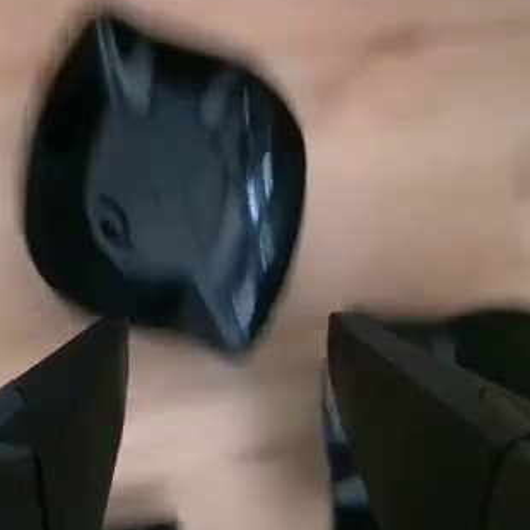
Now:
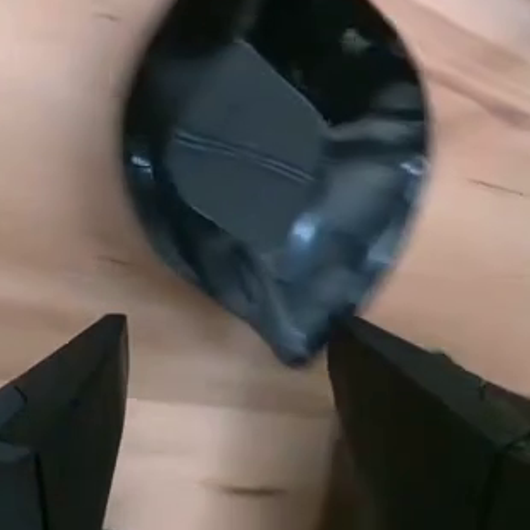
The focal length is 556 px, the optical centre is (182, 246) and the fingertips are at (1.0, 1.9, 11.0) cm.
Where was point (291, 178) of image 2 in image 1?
[199, 211]
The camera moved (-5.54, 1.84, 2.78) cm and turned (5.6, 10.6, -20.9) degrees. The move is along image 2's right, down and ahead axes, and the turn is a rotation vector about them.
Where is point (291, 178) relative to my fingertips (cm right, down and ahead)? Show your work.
In image 1: (199, 211)
Lens distortion: small
Corrected for the turn = (199, 211) rotated by (-5.6, -10.6, 20.9) degrees = (99, 254)
Disparity in x = 99 − 291 = -192 px
Pixels from centre = 99 − 182 = -83 px
Depth = (focal length × move right − pixels from centre × move ahead) ÷ disparity = (556 × (-5.54) − (-83) × 2.78) ÷ (-192) = (-3080.24 − (-230.74)) ÷ (-192) = -2849.5 ÷ (-192) = 14.8 cm
Right of the camera = (x − centre x) × depth ÷ focal length = (291 − 182) × 14.8 ÷ 556 = 2.9 cm
Down from the camera = (y − centre y) × depth ÷ focal length = (178 − 246) × 14.8 ÷ 556 = -1.8 cm
From the fingertips = (right, down, depth) − fingertips = (2.9, -1.8, 14.8) − (1.0, 1.9, 11.0) = (1.9, -3.7, 3.8) cm
If I closed now, would that point be between the fingertips? no
